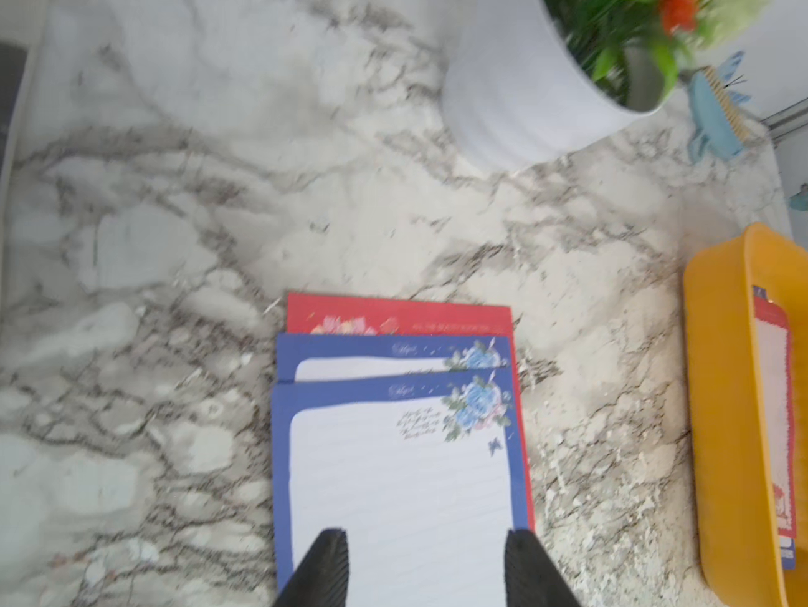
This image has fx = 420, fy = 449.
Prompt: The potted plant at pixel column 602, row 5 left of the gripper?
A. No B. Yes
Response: A.

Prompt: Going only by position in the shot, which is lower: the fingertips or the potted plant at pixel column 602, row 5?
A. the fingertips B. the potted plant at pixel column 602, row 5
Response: A.

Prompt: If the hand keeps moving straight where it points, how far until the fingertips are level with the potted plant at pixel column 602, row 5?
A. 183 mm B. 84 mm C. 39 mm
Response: A.

